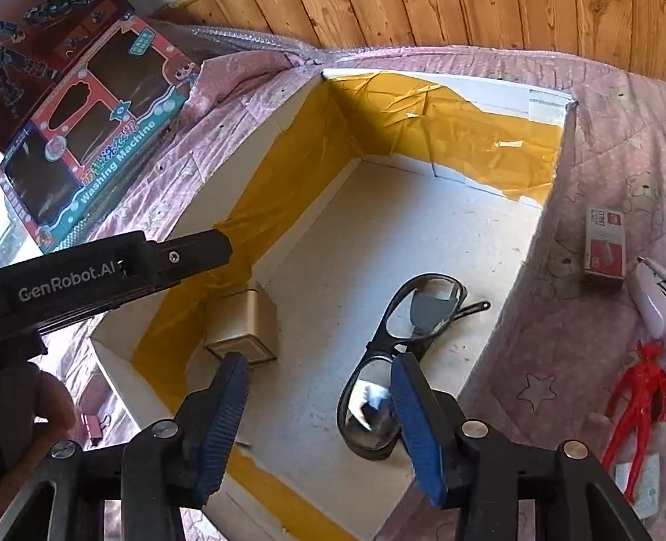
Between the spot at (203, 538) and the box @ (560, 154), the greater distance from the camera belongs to the spot at (203, 538).
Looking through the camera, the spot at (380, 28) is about 0.503 metres away.
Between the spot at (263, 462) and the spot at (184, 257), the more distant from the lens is the spot at (263, 462).
